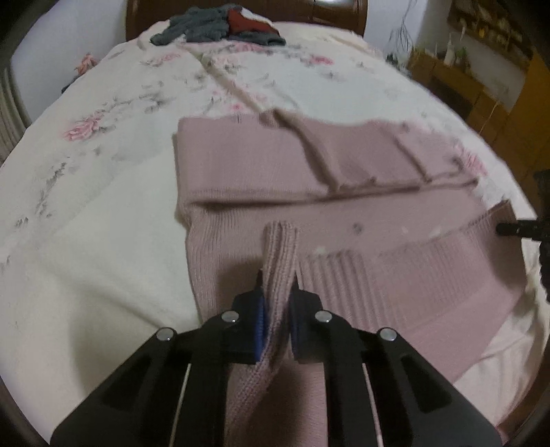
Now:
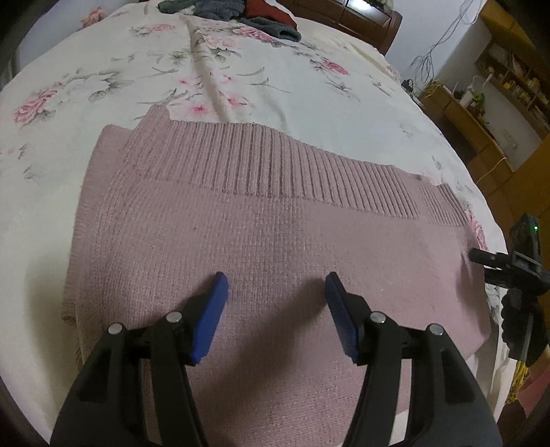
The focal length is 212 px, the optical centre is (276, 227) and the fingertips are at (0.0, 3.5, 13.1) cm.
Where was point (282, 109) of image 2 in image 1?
[292, 98]
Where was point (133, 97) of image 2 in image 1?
[184, 106]
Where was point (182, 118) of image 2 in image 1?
[227, 114]
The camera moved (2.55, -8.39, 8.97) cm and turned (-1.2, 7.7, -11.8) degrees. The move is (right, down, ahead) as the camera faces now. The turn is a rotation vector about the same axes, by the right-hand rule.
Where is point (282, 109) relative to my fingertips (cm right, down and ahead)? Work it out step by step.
Match in image 1: (292, 98)
Lens distortion: too large to triangulate
Estimated depth ≈ 25.1 cm
Right of the camera ≈ 0.8 cm
Down from the camera ≈ -15.6 cm
From the fingertips = (right, down, depth) - fingertips = (0.8, -15.6, 25.1) - (0.0, 3.5, 13.1) = (0.8, -19.1, 12.0) cm
Between the fingers? no
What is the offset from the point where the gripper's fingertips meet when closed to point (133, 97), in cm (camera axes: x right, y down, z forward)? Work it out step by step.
Match in image 1: (184, 106)
Lens distortion: too large to triangulate
Estimated depth ≈ 17.6 cm
Right of the camera ≈ -17.3 cm
Down from the camera ≈ -15.7 cm
From the fingertips = (right, down, depth) - fingertips = (-17.3, -15.7, 17.6) - (0.0, 3.5, 13.1) = (-17.3, -19.2, 4.5) cm
Between the fingers? no
